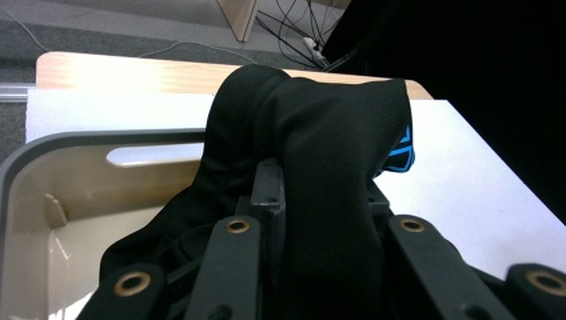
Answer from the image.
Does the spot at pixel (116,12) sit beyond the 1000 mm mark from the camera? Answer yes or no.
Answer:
Yes.
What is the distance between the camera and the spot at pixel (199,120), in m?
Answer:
Around 0.364 m.
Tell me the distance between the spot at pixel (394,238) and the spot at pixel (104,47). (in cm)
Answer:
Around 161.2 cm.
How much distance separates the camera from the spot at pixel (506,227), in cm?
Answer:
Around 48.2 cm.
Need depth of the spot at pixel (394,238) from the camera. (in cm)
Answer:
Around 6.8 cm.
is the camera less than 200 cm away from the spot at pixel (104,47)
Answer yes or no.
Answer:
Yes.
